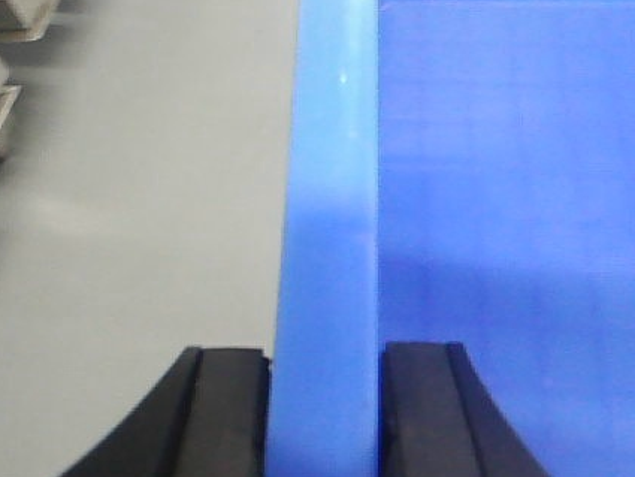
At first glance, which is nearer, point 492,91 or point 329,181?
point 329,181

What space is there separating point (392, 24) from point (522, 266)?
0.416 ft

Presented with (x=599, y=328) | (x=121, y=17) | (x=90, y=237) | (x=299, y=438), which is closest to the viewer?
(x=299, y=438)

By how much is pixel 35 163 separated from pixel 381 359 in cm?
154.5

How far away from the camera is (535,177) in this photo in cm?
30.4

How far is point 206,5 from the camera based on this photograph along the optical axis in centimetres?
178.0

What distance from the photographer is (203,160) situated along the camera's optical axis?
1.384 metres

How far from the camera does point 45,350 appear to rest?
4.030 ft

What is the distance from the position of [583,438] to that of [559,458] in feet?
0.042

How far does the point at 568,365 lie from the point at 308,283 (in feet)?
0.599

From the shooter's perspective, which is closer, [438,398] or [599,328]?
[438,398]

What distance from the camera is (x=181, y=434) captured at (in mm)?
93

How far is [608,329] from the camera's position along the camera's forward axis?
0.914ft

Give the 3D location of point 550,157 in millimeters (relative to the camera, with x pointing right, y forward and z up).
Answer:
(96, 306, 33)

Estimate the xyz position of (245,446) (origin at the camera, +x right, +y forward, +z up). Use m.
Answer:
(-0.009, 0.092, -0.025)

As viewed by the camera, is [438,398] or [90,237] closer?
[438,398]

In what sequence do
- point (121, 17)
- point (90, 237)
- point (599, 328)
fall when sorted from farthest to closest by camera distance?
1. point (121, 17)
2. point (90, 237)
3. point (599, 328)

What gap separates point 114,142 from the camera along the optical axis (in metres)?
1.422

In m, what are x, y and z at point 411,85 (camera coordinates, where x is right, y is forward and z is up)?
(0.042, 0.324, 0.068)

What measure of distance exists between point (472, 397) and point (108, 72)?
5.544 ft

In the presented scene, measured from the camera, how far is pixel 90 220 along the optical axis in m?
1.321

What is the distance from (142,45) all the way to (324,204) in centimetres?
170.7

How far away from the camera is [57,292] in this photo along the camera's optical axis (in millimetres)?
1234
